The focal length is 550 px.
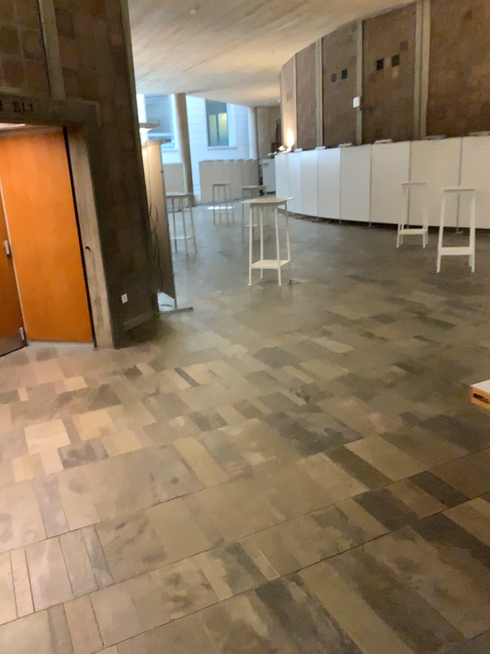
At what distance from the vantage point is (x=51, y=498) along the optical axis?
9.46 feet

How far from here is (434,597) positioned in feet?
6.88

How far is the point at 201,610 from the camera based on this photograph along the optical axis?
2.11 meters

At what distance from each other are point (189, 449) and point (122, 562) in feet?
3.23

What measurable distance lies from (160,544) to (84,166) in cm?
344

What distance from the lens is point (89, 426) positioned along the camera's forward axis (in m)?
3.68

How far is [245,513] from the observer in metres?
2.67

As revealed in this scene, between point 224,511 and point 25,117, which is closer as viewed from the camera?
point 224,511

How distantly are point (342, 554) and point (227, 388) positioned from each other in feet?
6.48

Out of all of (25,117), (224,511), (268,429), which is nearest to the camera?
(224,511)

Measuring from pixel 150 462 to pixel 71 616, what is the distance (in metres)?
1.12

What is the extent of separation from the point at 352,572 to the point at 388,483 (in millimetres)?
704

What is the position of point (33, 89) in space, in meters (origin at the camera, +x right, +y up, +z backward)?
(-1.73, 1.89, -4.48)

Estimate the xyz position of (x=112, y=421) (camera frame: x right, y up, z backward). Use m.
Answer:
(-0.90, -0.70, -3.74)

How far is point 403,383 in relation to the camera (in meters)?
4.09

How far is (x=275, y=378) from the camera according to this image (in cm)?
433

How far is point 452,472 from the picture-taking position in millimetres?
2900

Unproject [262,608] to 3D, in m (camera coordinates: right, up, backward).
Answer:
(0.07, -1.11, -2.10)

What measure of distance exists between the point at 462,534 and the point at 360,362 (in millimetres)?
2173

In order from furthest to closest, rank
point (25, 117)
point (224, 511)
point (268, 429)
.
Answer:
point (25, 117) > point (268, 429) > point (224, 511)

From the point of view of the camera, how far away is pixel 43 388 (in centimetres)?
443
